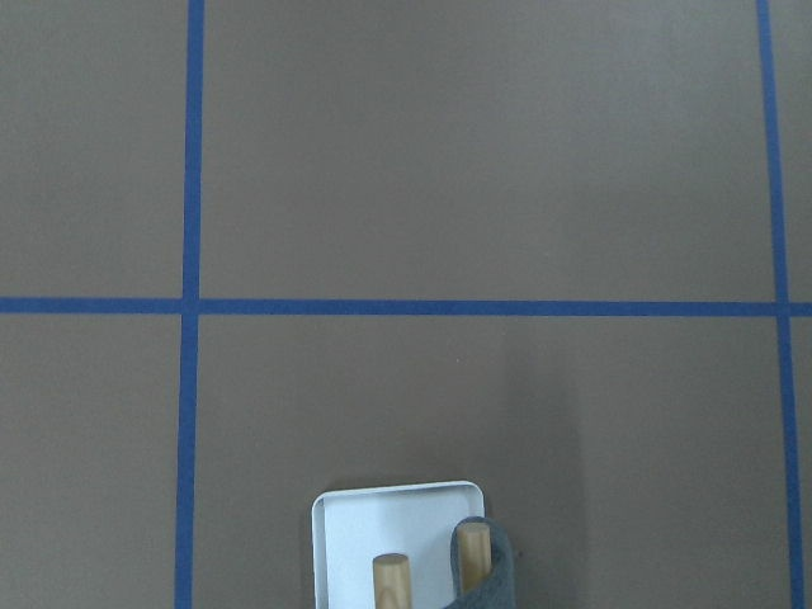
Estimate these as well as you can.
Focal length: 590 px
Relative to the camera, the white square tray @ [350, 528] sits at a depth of 36.2 cm.
